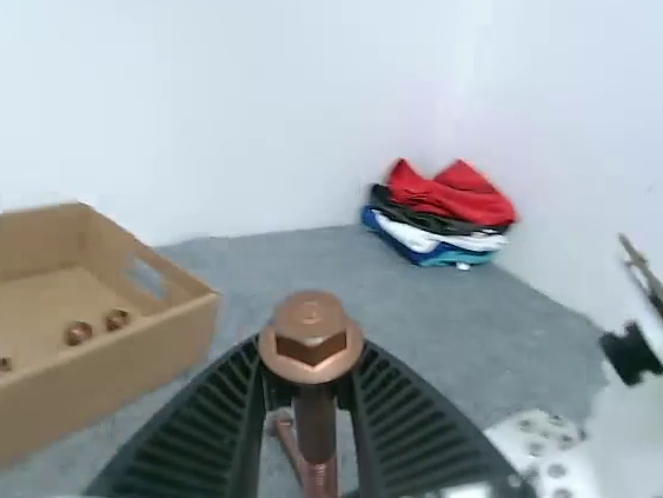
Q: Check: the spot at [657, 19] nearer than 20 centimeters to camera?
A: No
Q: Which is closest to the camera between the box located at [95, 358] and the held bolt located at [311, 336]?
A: The held bolt
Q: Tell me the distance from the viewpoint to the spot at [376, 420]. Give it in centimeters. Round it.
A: 9 centimeters
